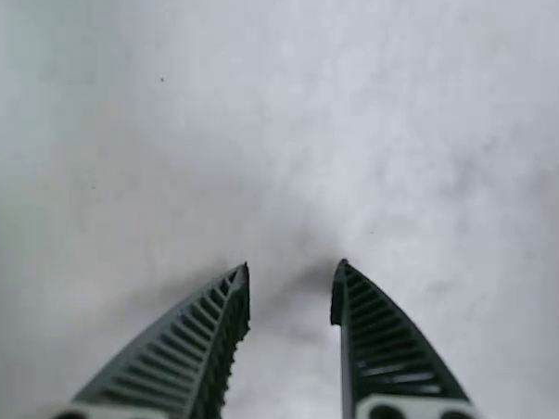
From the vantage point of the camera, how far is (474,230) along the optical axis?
125mm

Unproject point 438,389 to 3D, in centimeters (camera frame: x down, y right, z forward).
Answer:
(3.4, 3.0, 8.1)

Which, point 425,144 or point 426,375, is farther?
point 425,144

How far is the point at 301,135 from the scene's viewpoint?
5.01 inches

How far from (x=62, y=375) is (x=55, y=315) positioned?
2.0 centimetres

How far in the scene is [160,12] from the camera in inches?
5.05

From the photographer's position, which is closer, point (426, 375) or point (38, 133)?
point (426, 375)

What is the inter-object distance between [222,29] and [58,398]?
0.425 feet

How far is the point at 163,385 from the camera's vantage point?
0.080 meters

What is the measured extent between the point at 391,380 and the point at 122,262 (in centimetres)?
8.8

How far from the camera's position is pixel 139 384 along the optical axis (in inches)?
3.13

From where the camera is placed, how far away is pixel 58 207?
134 millimetres

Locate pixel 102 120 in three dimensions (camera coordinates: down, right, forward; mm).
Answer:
(-28, -56, 131)

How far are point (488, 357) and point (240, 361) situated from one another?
0.075 m

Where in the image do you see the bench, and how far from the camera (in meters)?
(255, 94), 0.128 meters

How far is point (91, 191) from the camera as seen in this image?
0.435 feet

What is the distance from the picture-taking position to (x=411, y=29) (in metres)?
0.124
